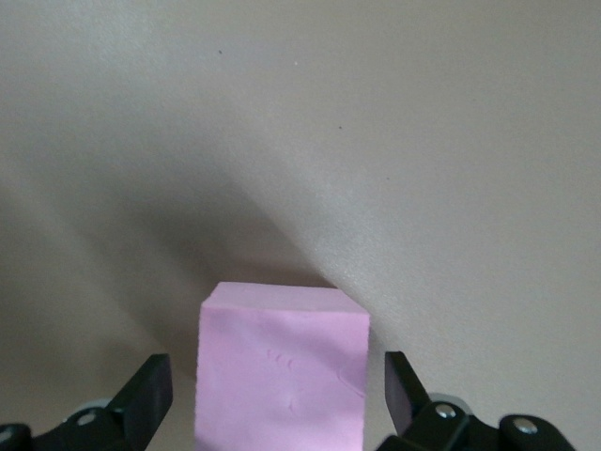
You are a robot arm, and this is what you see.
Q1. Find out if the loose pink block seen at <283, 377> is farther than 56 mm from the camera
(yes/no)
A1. yes

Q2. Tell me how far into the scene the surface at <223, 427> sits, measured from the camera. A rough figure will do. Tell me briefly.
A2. Depth: 126 mm.

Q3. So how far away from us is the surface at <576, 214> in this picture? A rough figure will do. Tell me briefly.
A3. Roughly 204 mm from the viewpoint.

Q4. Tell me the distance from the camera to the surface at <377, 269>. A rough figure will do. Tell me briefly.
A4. The surface at <377, 269> sits about 194 mm away.

